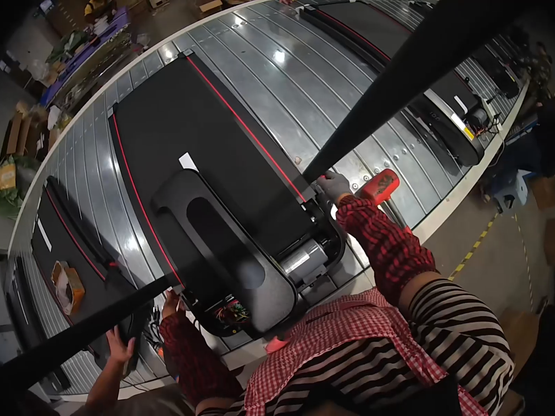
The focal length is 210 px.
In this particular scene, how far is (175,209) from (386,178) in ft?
1.968

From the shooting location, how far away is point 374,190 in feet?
1.840

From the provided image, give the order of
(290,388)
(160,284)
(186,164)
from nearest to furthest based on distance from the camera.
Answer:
(290,388) < (160,284) < (186,164)

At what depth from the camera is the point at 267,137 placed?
60.6cm

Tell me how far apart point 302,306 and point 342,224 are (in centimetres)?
29.3

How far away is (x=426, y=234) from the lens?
23.73 inches

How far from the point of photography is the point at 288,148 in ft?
2.192

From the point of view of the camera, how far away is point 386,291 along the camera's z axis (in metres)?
0.310

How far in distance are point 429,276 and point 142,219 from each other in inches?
28.59

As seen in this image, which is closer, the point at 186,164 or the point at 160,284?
the point at 160,284

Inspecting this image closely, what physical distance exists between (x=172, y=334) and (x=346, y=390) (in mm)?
415

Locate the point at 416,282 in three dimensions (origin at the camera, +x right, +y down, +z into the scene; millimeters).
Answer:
(204, 110, 251)

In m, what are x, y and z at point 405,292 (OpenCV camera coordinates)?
(0.192, 0.129, 0.262)

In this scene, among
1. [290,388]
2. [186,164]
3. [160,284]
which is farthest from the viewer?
[186,164]

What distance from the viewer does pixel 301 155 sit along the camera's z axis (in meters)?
0.662

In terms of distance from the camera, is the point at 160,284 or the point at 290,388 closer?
the point at 290,388

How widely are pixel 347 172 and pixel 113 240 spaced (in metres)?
0.904

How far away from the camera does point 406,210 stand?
2.007 feet

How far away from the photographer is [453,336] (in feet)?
0.404

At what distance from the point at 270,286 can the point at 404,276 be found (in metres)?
0.304

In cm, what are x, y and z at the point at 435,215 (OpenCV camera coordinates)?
(55.9, 2.3, 60.3)

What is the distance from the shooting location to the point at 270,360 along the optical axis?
0.265 m
